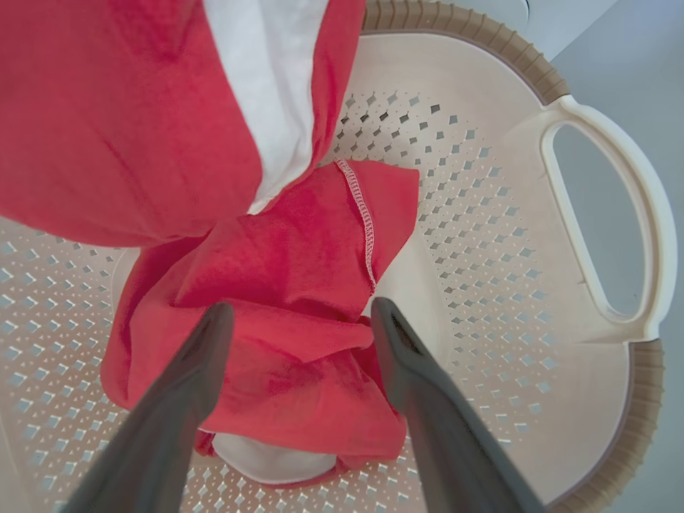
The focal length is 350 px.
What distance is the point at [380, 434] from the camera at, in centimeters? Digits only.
19.3
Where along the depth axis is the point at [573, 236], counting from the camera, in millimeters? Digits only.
174
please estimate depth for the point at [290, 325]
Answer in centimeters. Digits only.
16.5
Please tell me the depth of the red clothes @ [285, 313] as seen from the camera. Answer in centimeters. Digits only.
16.6
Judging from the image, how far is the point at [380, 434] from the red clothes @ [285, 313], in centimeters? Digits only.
8.9
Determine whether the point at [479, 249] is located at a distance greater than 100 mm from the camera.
Yes
